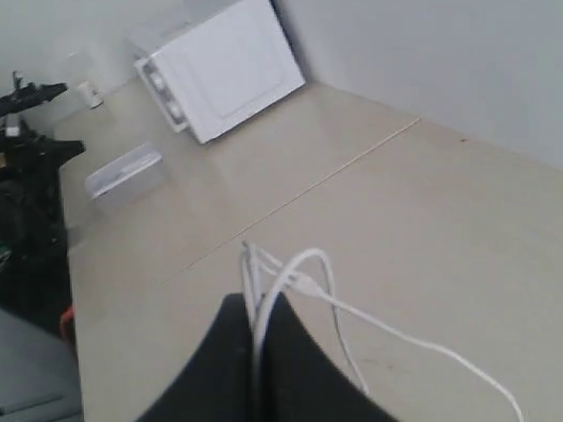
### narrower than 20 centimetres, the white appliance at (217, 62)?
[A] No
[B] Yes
[A]

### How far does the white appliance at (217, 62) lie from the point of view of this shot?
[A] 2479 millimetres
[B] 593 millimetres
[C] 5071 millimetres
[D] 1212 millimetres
[D]

